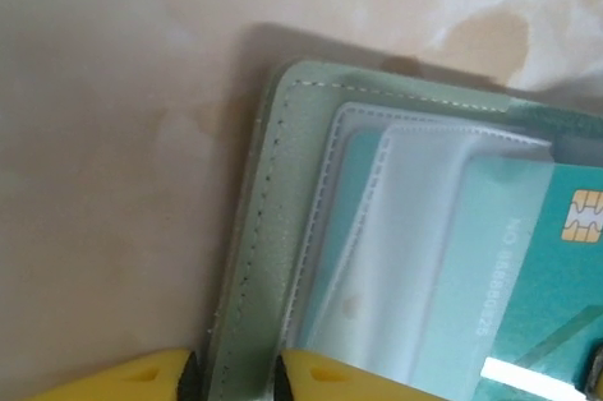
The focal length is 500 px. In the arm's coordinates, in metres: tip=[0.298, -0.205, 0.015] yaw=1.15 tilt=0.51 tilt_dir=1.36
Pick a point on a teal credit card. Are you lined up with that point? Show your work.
Teal credit card: at (547, 275)
Spot straight below the gripper: (236, 371)
Offset right in the image ≈ 0.067 m
Offset up in the image ≈ 0.010 m
Image right, in the arm's axes = (cos(yaw), sin(yaw)) = (cos(1.15), sin(1.15)) = (0.408, 0.913)
Image up, in the arm's axes = (-sin(yaw), cos(yaw)) = (-0.913, 0.408)
Move = offset right · image right + offset up · image up = 0.067 · (0.408, 0.913) + 0.010 · (-0.913, 0.408) = (0.018, 0.065) m
Goal = tip + move = (0.298, -0.205) + (0.018, 0.065) = (0.316, -0.140) m
Length of the move = √(0.018² + 0.065²) = 0.067 m
Lined up (within 0.02 m)? 0.067 ≥ 0.02, so no
